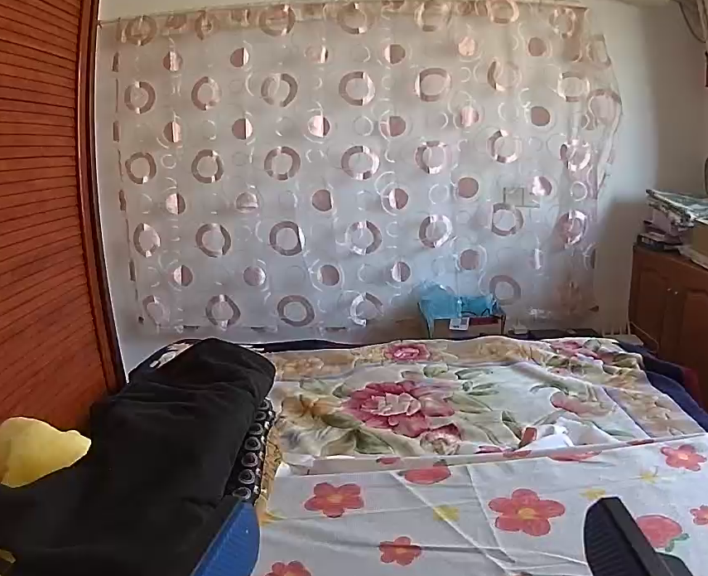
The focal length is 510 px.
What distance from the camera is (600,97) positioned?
6.360 feet

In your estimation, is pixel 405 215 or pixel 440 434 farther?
pixel 405 215

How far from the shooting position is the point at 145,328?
2.178 m

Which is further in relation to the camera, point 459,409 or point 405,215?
point 405,215

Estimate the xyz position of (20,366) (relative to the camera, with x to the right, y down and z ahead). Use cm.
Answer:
(-66.3, 12.1, 84.4)

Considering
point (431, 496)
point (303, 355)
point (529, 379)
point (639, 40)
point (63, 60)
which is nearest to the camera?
point (431, 496)

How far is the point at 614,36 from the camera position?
6.180ft

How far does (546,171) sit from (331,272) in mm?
999

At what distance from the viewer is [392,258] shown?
212.3 centimetres

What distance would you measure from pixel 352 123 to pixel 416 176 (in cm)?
34.2

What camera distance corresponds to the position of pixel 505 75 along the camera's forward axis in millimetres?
1943

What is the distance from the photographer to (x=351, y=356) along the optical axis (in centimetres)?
144.8

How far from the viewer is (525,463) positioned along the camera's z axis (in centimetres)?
45.8

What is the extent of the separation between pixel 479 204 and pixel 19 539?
6.675 ft

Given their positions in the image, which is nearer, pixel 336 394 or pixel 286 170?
pixel 336 394

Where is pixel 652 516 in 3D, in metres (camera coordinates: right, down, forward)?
(0.258, 0.192, 0.354)

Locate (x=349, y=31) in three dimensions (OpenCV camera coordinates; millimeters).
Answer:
(-45, -1059, 1922)

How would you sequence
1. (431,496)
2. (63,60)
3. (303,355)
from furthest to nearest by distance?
(303,355)
(63,60)
(431,496)

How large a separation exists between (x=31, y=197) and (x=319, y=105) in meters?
1.306

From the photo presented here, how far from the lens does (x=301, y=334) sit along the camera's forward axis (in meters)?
2.180

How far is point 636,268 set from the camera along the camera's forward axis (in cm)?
206.5

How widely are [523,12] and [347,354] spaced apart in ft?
5.288

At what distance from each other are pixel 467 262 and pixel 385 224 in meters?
0.380
